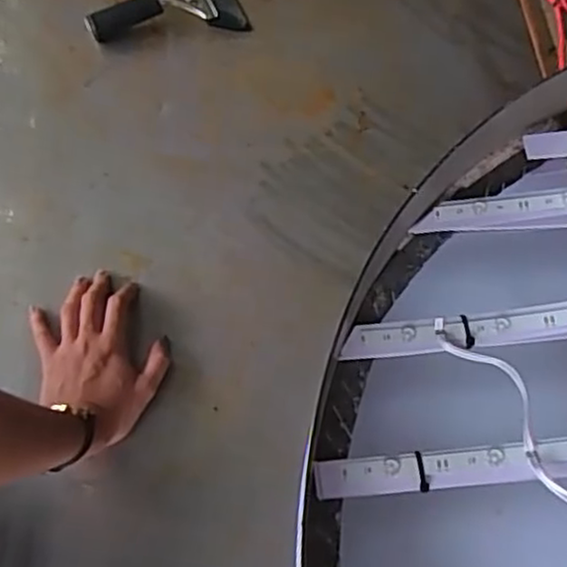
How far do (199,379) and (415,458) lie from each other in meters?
0.216

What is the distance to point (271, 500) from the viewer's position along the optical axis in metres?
0.593

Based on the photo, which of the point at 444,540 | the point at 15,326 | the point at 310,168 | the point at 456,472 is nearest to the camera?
the point at 456,472

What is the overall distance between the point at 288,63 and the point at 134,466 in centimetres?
47.2

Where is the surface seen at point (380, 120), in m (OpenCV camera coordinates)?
(0.107, -0.179, 0.752)

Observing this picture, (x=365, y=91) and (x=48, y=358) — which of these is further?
(x=365, y=91)

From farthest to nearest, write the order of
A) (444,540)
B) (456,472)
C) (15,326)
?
(15,326) → (444,540) → (456,472)

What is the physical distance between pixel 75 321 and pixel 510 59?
21.64 inches

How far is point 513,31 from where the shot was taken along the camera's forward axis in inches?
31.41

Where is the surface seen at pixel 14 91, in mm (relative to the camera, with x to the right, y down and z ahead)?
(-303, -219, 789)

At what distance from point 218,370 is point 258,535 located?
0.145 metres

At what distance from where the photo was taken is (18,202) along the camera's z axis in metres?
0.723

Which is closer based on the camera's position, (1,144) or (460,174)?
(460,174)

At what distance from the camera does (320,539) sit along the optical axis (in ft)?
1.663

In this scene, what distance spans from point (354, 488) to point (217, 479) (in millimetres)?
142

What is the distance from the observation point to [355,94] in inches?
30.32

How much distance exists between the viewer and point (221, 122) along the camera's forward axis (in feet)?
2.490

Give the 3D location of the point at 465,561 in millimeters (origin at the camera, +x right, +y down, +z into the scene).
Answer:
(147, 223, 568)

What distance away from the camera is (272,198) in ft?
2.371

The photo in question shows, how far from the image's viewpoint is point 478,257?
2.199 feet

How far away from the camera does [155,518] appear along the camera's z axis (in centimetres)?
59.9

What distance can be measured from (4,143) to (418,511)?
56.3 centimetres

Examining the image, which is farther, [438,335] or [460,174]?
[460,174]
